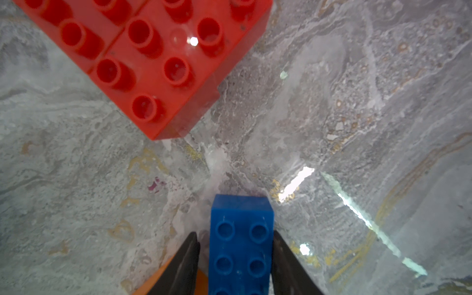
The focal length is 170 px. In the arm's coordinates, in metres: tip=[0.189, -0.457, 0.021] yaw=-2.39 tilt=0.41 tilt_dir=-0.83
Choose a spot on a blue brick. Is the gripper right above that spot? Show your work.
Blue brick: at (241, 255)
Going straight down, the gripper lands at: (234, 238)
Gap right in the image: about 0.004 m
Gap up in the image: about 0.001 m
Image right, in the arm's axes = (cos(yaw), sin(yaw)) = (cos(-2.39), sin(-2.39)) = (-0.731, -0.683)
Image up, in the arm's axes = (-sin(yaw), cos(yaw)) = (0.683, -0.731)
Move = gap right * image right + gap up * image up = 0.004 * (-0.731, -0.683) + 0.001 * (0.683, -0.731) = (-0.002, -0.003) m
Target = tip + move = (0.189, -0.457) + (-0.002, -0.003) = (0.187, -0.460) m
Distance to move = sqrt((-0.002)^2 + (-0.003)^2) = 0.004 m
Lined up (within 0.02 m)? 0.004 < 0.02, so yes
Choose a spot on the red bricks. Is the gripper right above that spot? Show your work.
Red bricks: at (158, 64)
Going straight down, the gripper lands at: (234, 238)
Gap right in the image: about -0.027 m
Gap up in the image: about 0.080 m
Image right, in the arm's axes = (cos(yaw), sin(yaw)) = (cos(-2.39), sin(-2.39)) = (-0.731, -0.683)
Image up, in the arm's axes = (-sin(yaw), cos(yaw)) = (0.683, -0.731)
Move = gap right * image right + gap up * image up = -0.027 * (-0.731, -0.683) + 0.080 * (0.683, -0.731) = (0.074, -0.040) m
Target = tip + move = (0.189, -0.457) + (0.074, -0.040) = (0.263, -0.497) m
Distance to move = sqrt(0.074^2 + (-0.040)^2) = 0.084 m
Lined up (within 0.02 m)? 0.084 >= 0.02, so no
